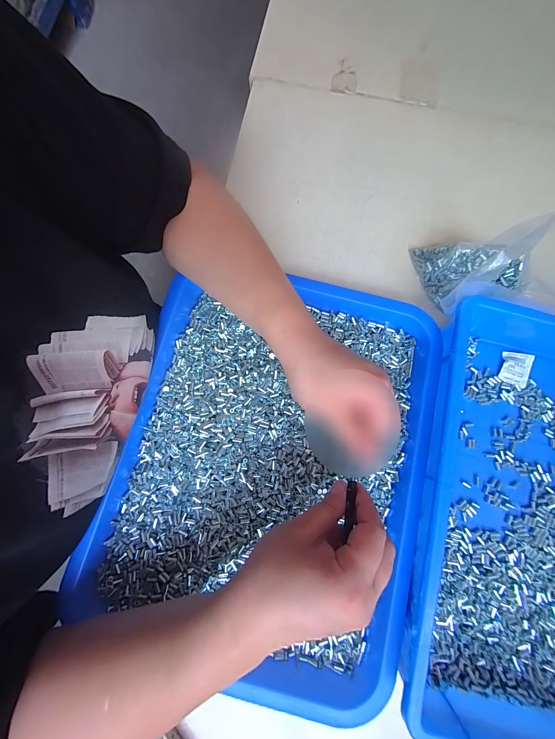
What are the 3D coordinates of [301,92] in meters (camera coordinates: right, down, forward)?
(0.035, -0.406, 0.397)

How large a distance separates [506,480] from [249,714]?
0.372m

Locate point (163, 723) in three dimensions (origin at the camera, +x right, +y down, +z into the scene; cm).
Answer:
(-7.3, 22.6, 17.3)

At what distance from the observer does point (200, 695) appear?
0.554ft

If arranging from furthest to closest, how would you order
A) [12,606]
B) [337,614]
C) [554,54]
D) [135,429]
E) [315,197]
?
[554,54] → [315,197] → [135,429] → [12,606] → [337,614]

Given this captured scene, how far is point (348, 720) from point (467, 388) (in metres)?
0.320

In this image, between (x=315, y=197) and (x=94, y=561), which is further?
(x=315, y=197)

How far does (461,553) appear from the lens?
0.271 meters

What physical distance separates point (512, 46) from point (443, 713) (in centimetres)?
160.9

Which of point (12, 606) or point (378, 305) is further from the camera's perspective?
point (378, 305)

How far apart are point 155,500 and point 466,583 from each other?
31.6 centimetres

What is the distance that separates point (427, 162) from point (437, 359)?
29.4cm

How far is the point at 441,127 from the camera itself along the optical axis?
0.385m

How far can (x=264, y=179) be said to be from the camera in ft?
1.243

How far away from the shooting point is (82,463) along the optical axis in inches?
8.17

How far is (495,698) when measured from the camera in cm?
23.9

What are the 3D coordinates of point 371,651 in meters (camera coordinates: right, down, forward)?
(0.087, 0.261, 0.251)

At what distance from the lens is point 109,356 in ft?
0.727

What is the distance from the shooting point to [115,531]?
0.870 ft

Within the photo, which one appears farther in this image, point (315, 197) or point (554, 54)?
point (554, 54)

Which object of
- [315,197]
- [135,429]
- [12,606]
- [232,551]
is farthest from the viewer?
[315,197]

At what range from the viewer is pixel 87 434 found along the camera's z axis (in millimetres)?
217

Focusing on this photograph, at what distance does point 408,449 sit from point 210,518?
208 millimetres
